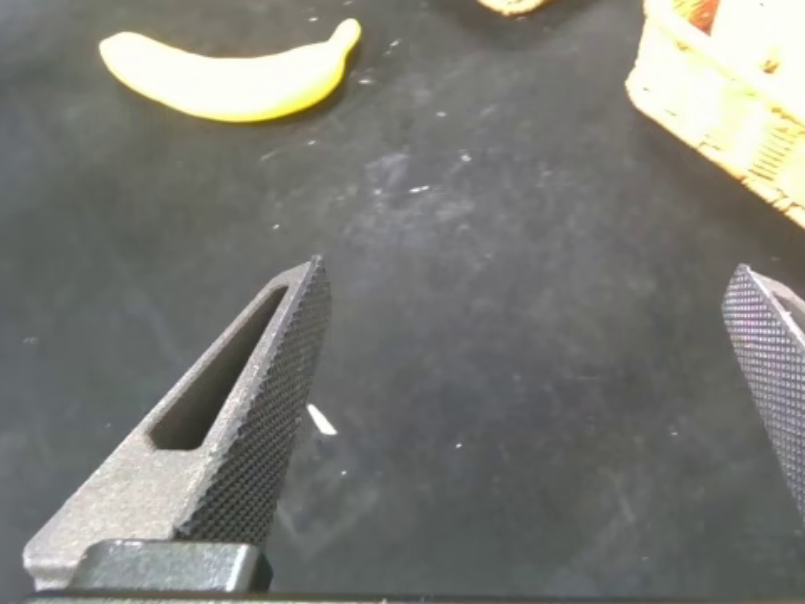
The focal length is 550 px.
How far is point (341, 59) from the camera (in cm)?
36.5
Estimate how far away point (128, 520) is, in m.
0.072
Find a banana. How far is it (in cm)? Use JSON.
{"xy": [228, 76], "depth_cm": 35.3}
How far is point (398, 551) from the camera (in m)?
0.260
